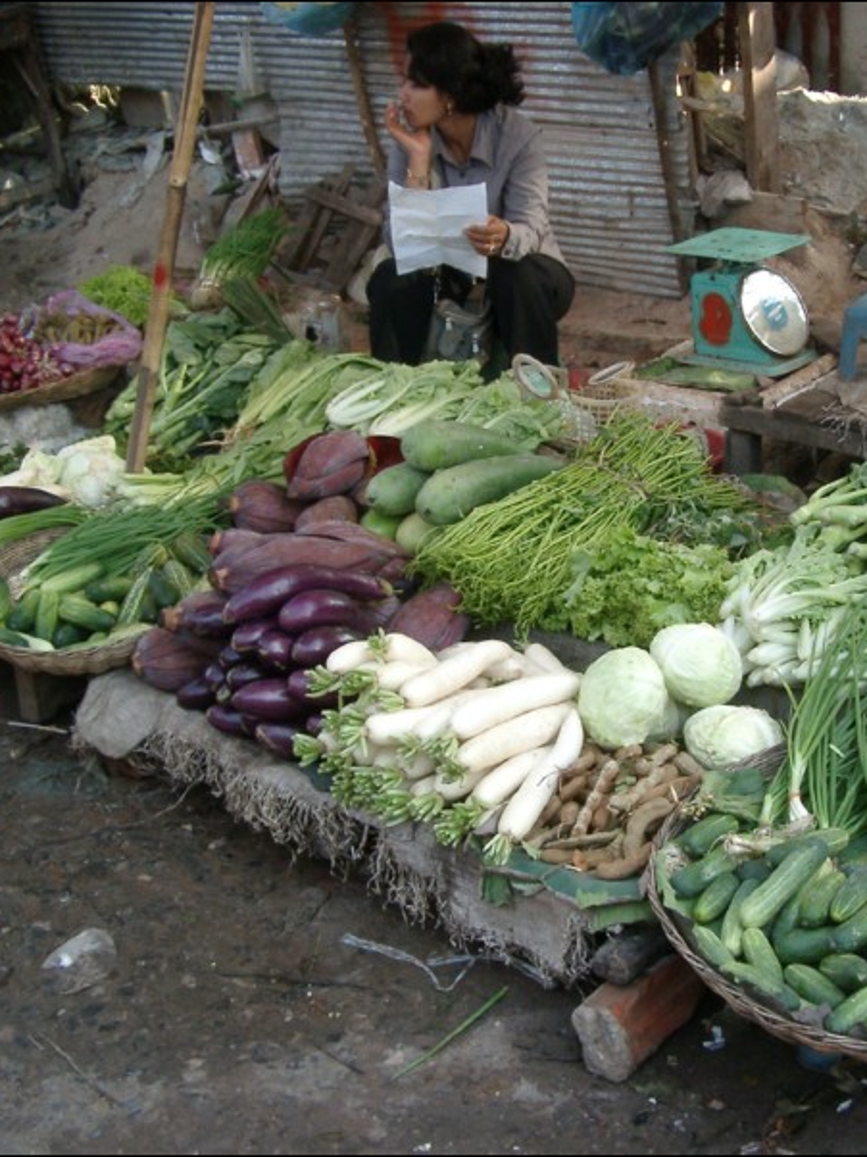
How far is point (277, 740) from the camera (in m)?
3.89
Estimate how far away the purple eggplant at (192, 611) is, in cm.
418.8
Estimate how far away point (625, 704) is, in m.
3.66
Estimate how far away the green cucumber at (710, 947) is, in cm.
296.1
